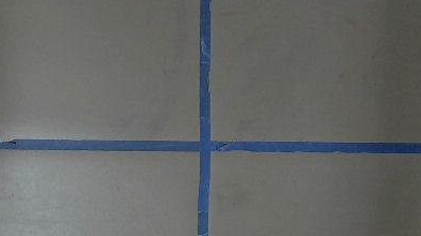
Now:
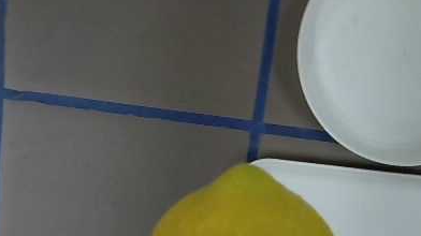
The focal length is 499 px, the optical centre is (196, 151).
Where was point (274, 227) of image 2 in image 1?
out of view
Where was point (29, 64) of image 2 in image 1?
[234, 115]
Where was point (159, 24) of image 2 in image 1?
[359, 61]
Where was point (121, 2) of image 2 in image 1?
[321, 45]
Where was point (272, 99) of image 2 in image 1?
out of view
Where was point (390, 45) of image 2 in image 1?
out of view
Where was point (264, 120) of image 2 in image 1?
out of view
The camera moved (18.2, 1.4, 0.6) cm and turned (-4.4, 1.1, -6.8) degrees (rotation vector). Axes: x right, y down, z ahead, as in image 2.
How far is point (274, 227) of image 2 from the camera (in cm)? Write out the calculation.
In image 1: out of view, so can't triangulate
Depth: about 12.5 cm
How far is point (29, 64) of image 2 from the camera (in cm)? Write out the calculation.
In image 1: (234, 115)
Lens distortion: small
With the camera's turn undone = (234, 115) rotated by (4.4, -1.1, 6.8) degrees = (231, 81)
Disparity in x = 231 - 29 = 202 px
Pixels from centre = 231 - 196 = 35 px
Depth = (focal length * move right - pixels from centre * move ahead) / disparity = (499 * 18.2 - 35 * 0.6) / 202 = (9081.8 - 21) / 202 = 9060.8 / 202 = 44.9 cm
